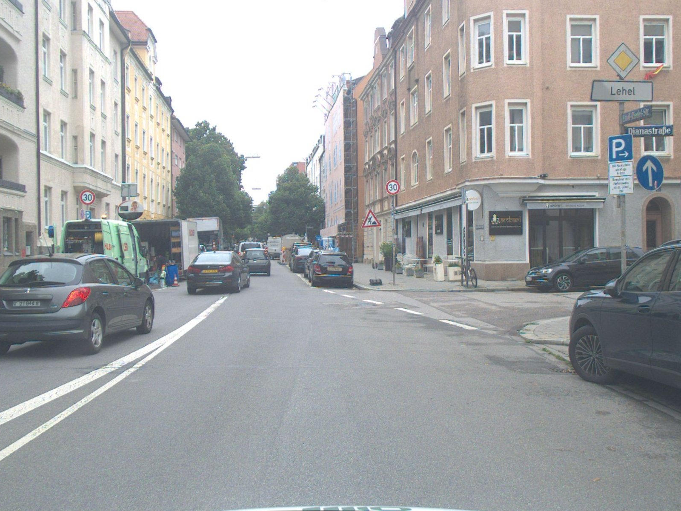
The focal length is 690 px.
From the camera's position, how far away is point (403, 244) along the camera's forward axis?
145 ft

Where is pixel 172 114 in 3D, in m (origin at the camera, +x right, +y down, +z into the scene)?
(-19.11, -15.22, 77.53)

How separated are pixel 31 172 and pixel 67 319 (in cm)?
2422

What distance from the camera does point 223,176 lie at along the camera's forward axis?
73.6 m

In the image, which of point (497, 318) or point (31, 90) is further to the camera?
point (31, 90)

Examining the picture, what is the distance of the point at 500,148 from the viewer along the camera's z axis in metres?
27.3

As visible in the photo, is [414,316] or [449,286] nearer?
[414,316]

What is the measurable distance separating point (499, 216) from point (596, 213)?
408 cm

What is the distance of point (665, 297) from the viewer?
6953 mm

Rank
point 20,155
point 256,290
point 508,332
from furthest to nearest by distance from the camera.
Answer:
1. point 20,155
2. point 256,290
3. point 508,332

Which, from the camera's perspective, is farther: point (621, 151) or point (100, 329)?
point (621, 151)

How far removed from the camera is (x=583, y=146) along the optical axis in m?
28.0

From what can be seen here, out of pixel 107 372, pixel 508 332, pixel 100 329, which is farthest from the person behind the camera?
pixel 508 332

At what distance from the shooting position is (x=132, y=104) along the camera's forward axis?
5482 centimetres

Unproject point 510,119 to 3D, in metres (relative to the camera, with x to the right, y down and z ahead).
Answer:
(6.73, -5.13, 27.43)

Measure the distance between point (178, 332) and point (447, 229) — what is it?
22.4 metres

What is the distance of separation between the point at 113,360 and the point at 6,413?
320 cm

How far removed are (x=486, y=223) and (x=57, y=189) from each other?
71.3 ft

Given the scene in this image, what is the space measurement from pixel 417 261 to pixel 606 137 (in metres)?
11.4

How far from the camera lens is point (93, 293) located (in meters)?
9.98

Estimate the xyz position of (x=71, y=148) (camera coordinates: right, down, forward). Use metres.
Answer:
(-14.85, -5.62, 37.55)

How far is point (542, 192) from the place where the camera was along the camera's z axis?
27.9 meters

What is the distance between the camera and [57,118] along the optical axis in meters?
34.9
